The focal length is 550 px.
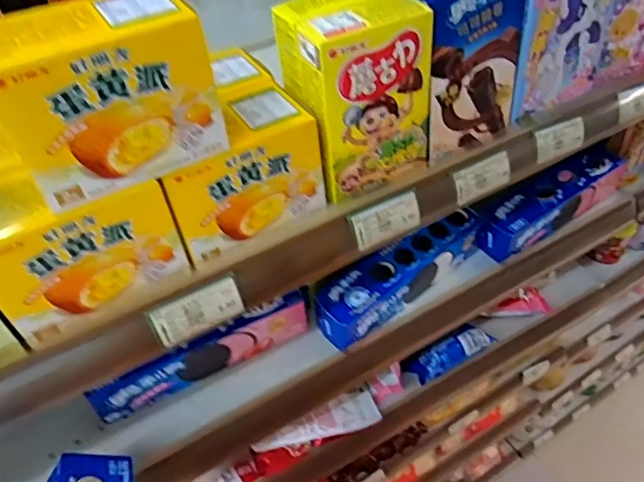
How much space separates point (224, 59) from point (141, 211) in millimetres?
154

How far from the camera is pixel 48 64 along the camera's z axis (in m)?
0.263

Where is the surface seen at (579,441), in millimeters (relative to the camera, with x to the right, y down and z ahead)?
(660, 511, 1376)

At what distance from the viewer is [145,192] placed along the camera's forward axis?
334mm

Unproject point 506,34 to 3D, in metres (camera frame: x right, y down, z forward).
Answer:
(0.141, -0.158, 0.402)

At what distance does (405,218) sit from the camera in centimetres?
43.5

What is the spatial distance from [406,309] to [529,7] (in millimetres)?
323

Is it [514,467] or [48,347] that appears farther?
[514,467]

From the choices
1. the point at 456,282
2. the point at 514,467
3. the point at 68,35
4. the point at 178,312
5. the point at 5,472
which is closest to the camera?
the point at 68,35

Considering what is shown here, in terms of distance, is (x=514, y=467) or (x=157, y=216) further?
(x=514, y=467)

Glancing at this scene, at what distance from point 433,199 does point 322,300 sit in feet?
0.534

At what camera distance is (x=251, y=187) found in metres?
0.371

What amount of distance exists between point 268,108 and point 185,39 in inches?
3.66

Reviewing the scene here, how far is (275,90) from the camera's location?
395mm

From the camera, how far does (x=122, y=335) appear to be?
37.9 centimetres

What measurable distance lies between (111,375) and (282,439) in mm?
277

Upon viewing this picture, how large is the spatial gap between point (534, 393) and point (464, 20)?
92.1cm

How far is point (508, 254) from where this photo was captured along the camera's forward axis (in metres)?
0.614

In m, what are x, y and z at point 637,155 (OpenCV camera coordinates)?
(0.401, -0.109, 0.664)

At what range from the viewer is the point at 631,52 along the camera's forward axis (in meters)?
0.489

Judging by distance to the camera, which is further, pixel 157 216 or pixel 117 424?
pixel 117 424

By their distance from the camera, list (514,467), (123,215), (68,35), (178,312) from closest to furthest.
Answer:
(68,35), (123,215), (178,312), (514,467)

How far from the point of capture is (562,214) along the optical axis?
63.0 centimetres
